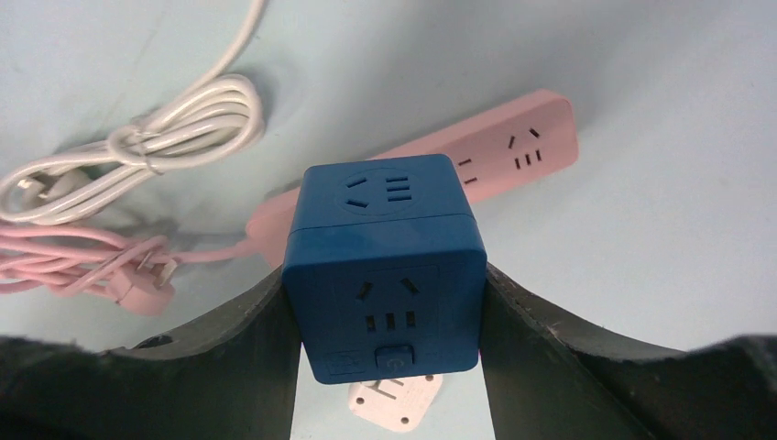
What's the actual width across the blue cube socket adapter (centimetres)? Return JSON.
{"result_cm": 5.8}
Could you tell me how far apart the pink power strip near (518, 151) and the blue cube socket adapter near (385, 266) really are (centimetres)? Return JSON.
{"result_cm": 14.8}
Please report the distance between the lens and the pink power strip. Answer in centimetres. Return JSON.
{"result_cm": 22.7}
